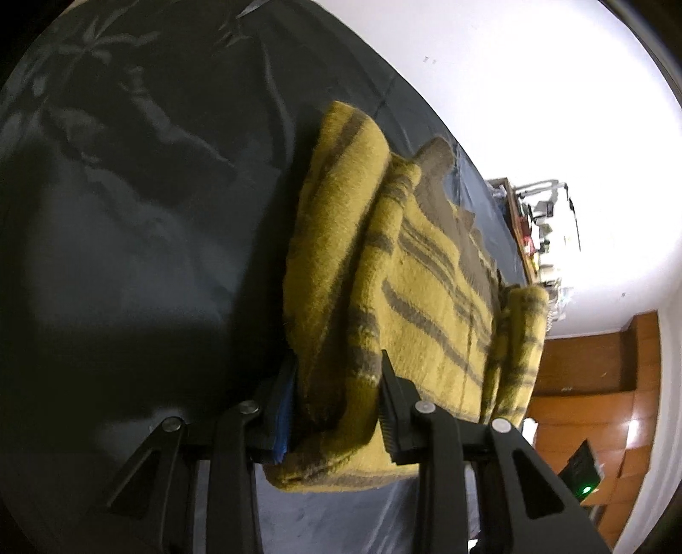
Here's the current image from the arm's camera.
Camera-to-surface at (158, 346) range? The surface at (158, 346) sits about 7.8 cm away.
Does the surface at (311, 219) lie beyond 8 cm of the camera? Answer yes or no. yes
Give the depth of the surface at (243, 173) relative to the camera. The camera is 10.8 cm from the surface at (243, 173).
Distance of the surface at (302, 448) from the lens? 8.4 cm, roughly.
